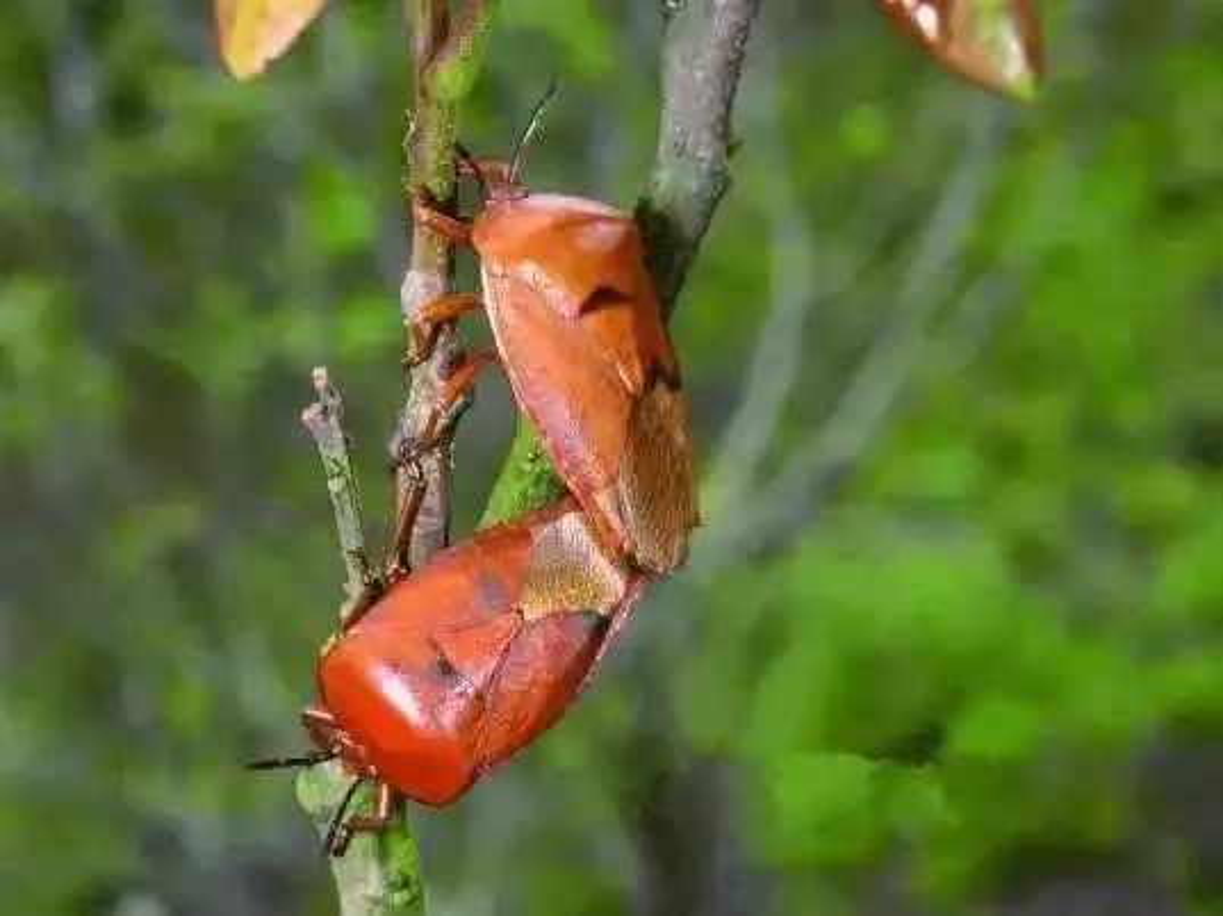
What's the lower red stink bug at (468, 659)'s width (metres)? Roughly 0.012 m
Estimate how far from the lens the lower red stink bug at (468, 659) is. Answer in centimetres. Roughly 18.0 cm
